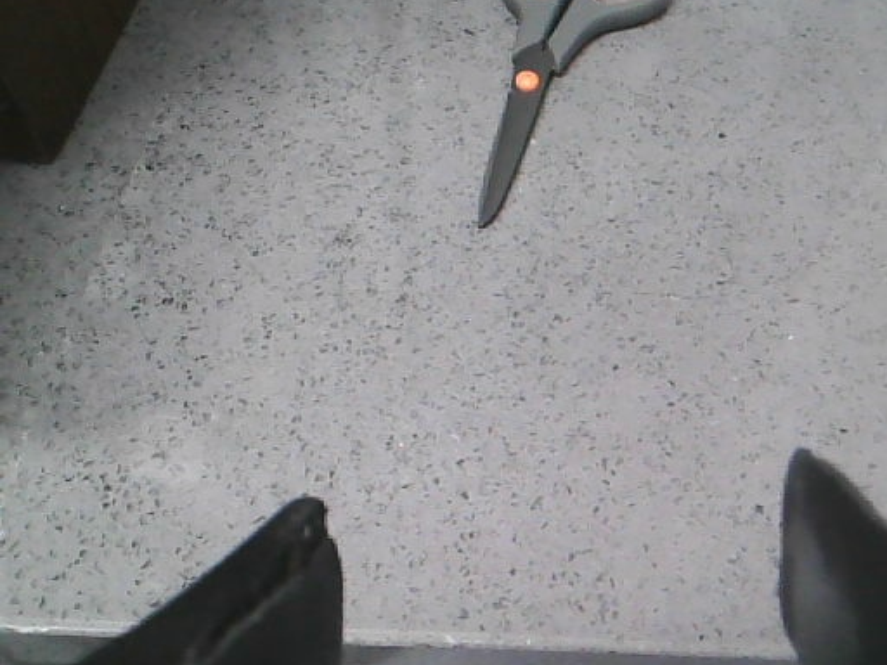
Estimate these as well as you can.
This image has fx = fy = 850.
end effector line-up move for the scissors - Left 0 centimeters; up 6 centimeters.
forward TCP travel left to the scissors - 33 centimeters.
